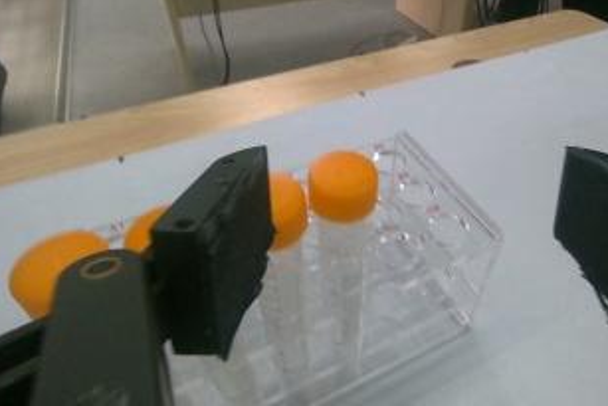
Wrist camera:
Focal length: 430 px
sensor-to-orange cap at 343,173 distance ... 12.7 cm.
the orange cap at 343,173 width (real) ... 1.9 cm.
